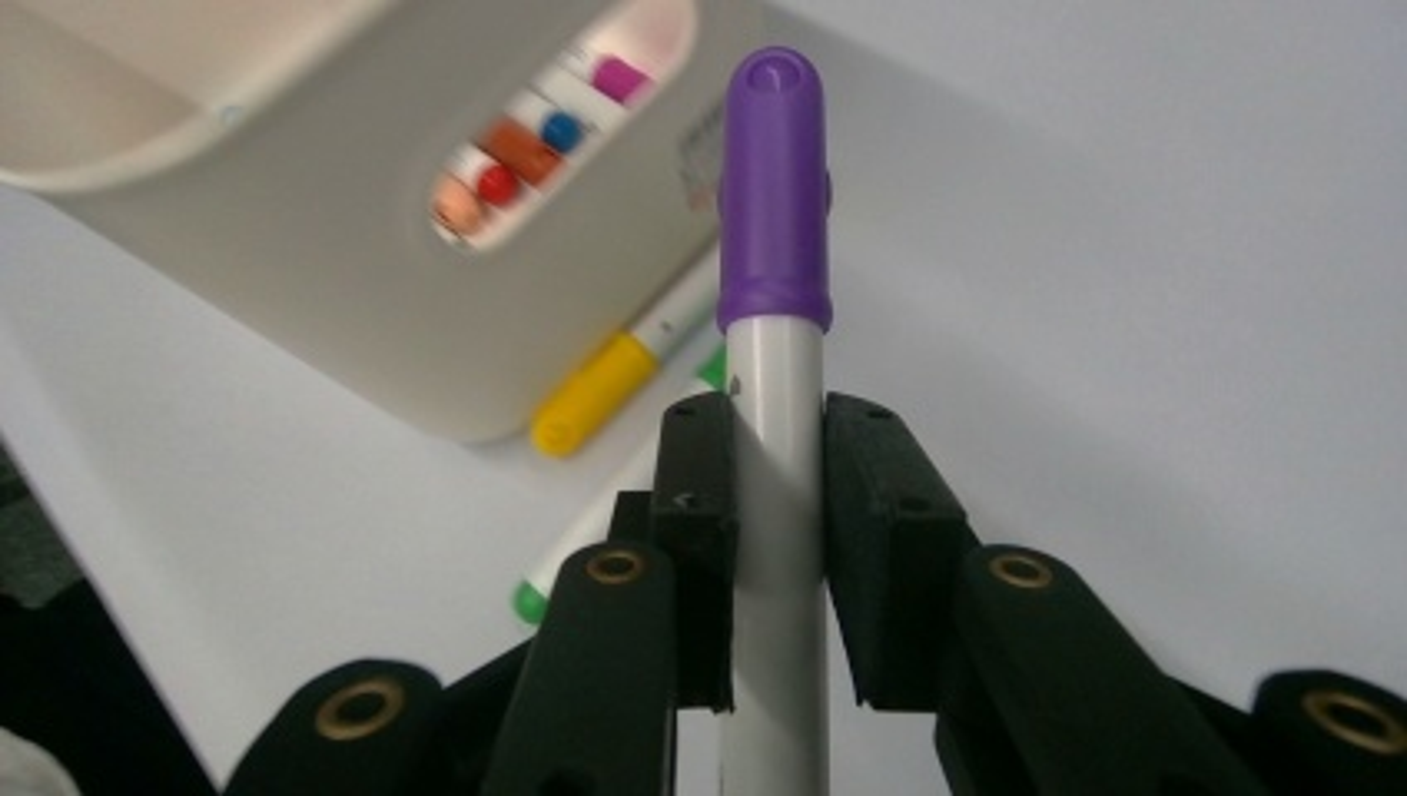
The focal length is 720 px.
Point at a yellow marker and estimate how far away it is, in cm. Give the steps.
Pixel: (598, 389)
Endpoints: (611, 338), (648, 376)
Span in pixels = sqrt((648 - 611)^2 + (376 - 338)^2) = 53 px
Real span: about 1.7 cm
Distance = focal length * real span / span in pixels = 720 * 1.7 / 53 = 23.1 cm
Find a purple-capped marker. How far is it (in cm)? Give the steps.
Pixel: (774, 190)
Endpoints: (721, 189), (827, 187)
Span in pixels = sqrt((827 - 721)^2 + (189 - 187)^2) = 106 px
Real span: about 1.7 cm
Distance = focal length * real span / span in pixels = 720 * 1.7 / 106 = 11.5 cm
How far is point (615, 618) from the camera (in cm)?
6.3
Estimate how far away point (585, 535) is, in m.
0.213
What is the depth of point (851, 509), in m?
0.085
